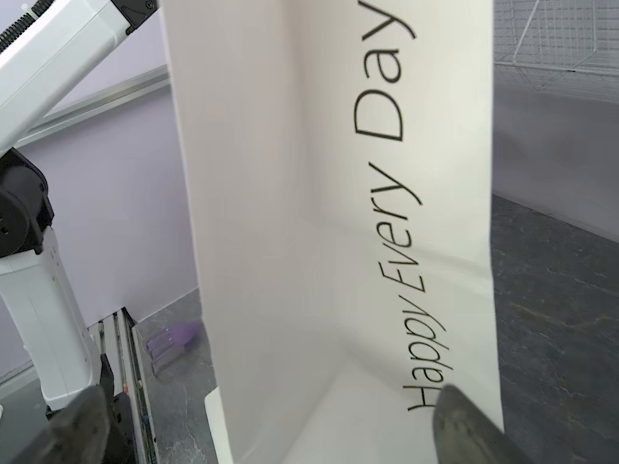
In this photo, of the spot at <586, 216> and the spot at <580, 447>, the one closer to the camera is the spot at <580, 447>.
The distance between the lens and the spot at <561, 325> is 573 millimeters.
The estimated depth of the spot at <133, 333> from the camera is 756 millimeters.
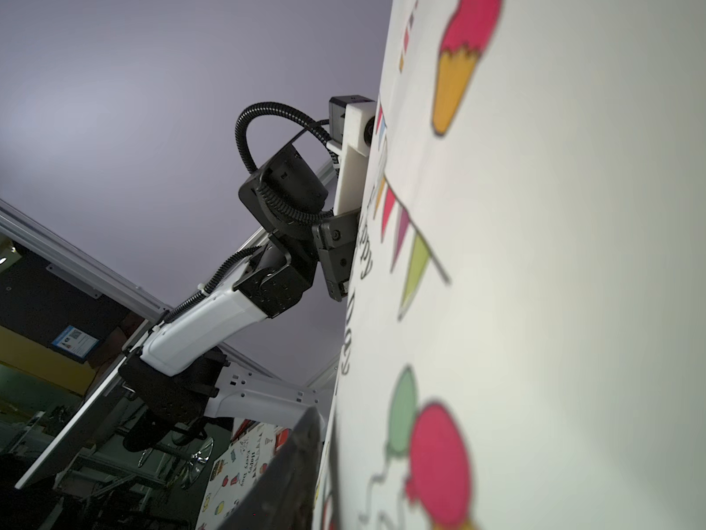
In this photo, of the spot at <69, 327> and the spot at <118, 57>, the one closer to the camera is the spot at <118, 57>.
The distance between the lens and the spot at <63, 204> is 639 millimeters.
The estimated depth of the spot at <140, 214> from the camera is 663 millimeters.
